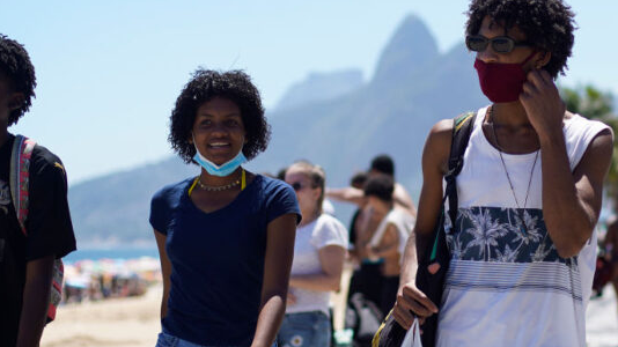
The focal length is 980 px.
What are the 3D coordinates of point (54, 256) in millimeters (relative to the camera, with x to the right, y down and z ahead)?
(-879, 286, 3394)

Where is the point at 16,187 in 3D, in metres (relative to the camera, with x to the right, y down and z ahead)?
(-1.00, 0.05, 3.34)

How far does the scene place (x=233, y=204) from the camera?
365 centimetres

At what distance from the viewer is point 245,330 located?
3.54m

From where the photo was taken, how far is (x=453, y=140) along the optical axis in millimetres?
3139

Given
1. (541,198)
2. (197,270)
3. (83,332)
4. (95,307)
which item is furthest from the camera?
(95,307)

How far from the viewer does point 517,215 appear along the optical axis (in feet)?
9.64

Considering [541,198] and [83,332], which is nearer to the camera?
[541,198]

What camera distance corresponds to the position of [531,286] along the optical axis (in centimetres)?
291

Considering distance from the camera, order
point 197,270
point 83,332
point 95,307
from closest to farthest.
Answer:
point 197,270
point 83,332
point 95,307

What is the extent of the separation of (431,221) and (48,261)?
130 cm

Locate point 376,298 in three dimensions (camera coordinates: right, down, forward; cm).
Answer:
(60, 112, 879)

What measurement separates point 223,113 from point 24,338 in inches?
45.5

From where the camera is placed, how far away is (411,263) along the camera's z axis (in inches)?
125

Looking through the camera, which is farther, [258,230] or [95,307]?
[95,307]

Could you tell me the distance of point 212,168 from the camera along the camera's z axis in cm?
372

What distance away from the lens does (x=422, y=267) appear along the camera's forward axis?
3073 mm

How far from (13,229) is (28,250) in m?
0.09

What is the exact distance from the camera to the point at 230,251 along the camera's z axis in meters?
3.54

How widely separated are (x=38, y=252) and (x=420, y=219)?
4.22 feet

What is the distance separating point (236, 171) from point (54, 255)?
0.77 meters

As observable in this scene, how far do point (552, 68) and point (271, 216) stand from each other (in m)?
1.14
